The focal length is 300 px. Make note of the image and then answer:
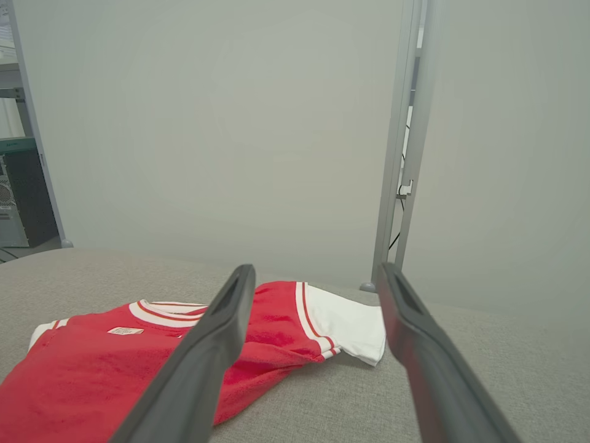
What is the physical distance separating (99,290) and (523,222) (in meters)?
0.77

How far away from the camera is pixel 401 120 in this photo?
0.63 m

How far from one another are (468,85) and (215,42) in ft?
1.73

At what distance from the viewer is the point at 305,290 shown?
15.82 inches

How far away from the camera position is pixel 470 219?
63.4cm

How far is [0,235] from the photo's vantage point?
148.9 cm

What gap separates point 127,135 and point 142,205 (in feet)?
0.60

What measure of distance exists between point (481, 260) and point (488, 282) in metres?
0.06

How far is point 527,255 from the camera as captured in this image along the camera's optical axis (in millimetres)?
614

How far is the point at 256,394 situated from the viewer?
0.24 m

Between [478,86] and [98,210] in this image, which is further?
[98,210]

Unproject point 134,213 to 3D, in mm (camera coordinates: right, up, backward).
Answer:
(-449, 22, -882)

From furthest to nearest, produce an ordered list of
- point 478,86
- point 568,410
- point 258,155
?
point 258,155 → point 478,86 → point 568,410

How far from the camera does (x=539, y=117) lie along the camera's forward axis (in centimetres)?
54.9

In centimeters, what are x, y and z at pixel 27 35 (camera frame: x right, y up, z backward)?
(-68.2, 47.4, -81.4)

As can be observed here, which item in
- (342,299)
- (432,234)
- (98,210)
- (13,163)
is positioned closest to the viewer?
(342,299)

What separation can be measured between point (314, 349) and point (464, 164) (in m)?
0.53

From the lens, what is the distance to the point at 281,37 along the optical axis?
0.65 metres

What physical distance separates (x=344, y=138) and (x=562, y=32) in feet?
1.37

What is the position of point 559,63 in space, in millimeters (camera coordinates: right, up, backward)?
(469, 282, -519)

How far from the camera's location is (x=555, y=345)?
0.33 metres

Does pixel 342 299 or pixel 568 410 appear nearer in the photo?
pixel 568 410
